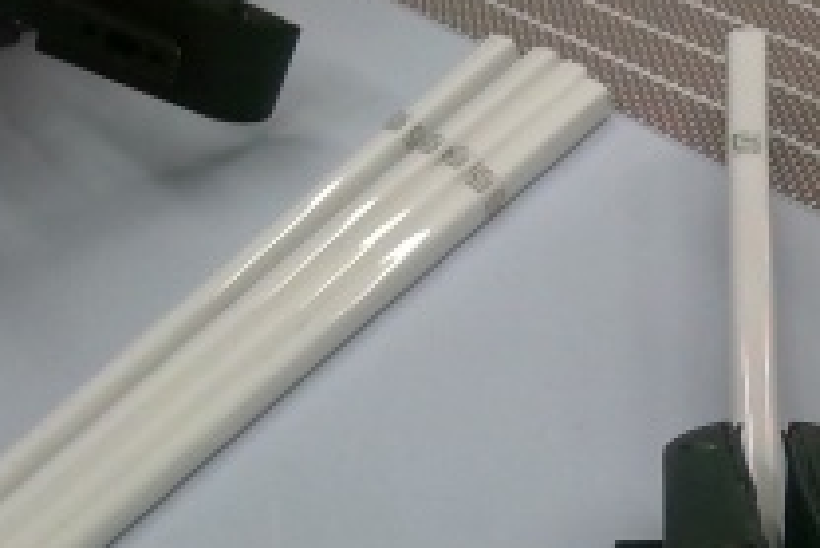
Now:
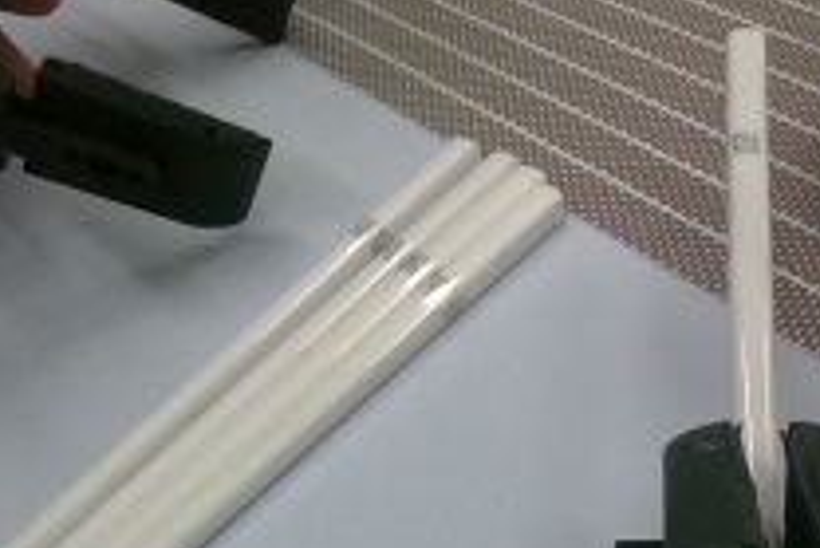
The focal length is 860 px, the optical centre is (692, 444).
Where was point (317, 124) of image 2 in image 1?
[343, 29]
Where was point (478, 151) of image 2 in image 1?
[519, 48]
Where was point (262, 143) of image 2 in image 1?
[289, 30]
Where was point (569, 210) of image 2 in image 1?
[614, 108]
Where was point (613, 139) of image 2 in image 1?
[658, 40]
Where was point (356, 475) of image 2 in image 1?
[392, 370]
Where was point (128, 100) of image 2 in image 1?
out of view
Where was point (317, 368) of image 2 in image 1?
[349, 260]
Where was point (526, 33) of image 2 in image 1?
out of view
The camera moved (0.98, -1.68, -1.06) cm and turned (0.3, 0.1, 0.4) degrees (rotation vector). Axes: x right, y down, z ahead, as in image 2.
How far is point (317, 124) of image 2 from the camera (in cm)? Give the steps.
Match in image 1: (343, 29)
Lens distortion: small
Without the rotation = (343, 29) rotated by (-0.3, -0.1, -0.4) degrees = (339, 37)
Parallax in y = 37 - 124 = -87 px
Pixels from centre = 37 - 444 = -407 px
Depth = (focal length * move down - pixels from centre * move ahead) / parallax = (860 * (-1.68) - (-407) * (-1.06)) / (-87) = (-1444.8 - 431.42) / (-87) = -1876.22 / (-87) = 21.6 cm
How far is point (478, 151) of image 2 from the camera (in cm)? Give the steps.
Match in image 1: (519, 48)
Lens distortion: small
Without the rotation = (519, 48) rotated by (-0.3, -0.1, -0.4) degrees = (515, 55)
Parallax in y = 55 - 151 = -96 px
Pixels from centre = 55 - 444 = -389 px
Depth = (focal length * move down - pixels from centre * move ahead) / parallax = (860 * (-1.68) - (-389) * (-1.06)) / (-96) = (-1444.8 - 412.34) / (-96) = -1857.14 / (-96) = 19.3 cm
